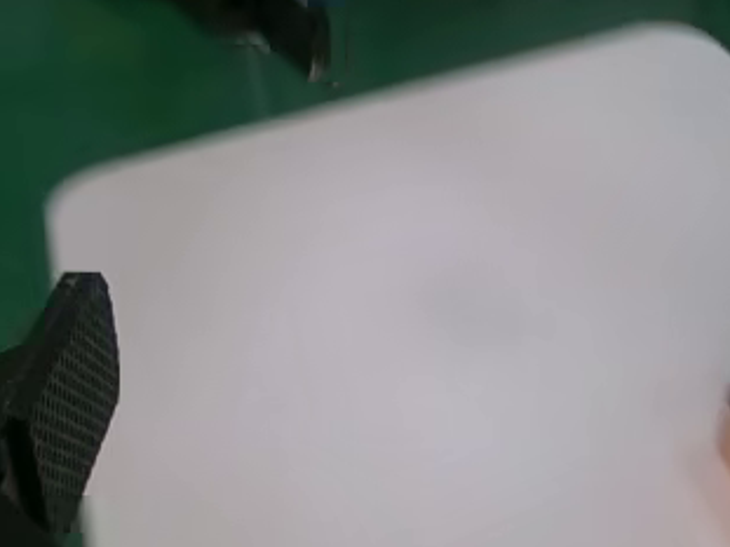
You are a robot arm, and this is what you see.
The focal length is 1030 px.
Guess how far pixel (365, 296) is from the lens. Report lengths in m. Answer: approximately 0.680 m
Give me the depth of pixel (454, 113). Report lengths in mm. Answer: approximately 834 mm
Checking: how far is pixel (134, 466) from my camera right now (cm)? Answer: approximately 59.6 cm
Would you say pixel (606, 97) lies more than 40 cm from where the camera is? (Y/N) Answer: Y
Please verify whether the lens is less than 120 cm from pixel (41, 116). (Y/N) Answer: N
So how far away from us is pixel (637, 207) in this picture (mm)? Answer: approximately 727 mm
